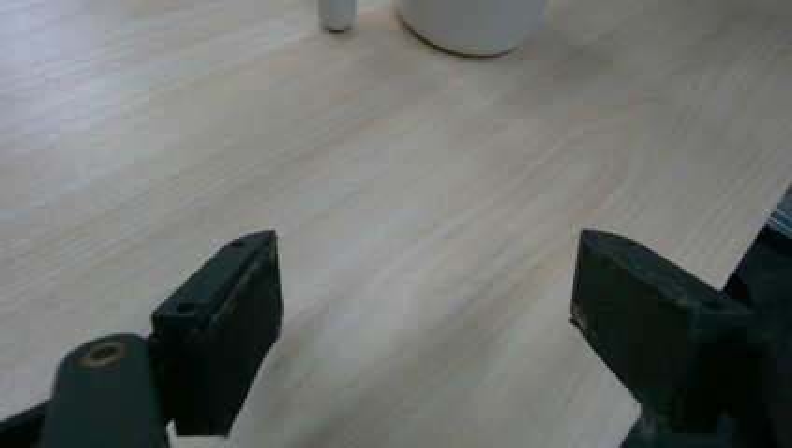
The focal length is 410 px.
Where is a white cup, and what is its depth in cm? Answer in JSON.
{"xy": [471, 27], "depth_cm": 17.7}
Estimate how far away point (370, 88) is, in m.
0.173
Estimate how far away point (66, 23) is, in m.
0.169
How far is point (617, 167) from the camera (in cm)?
16.8
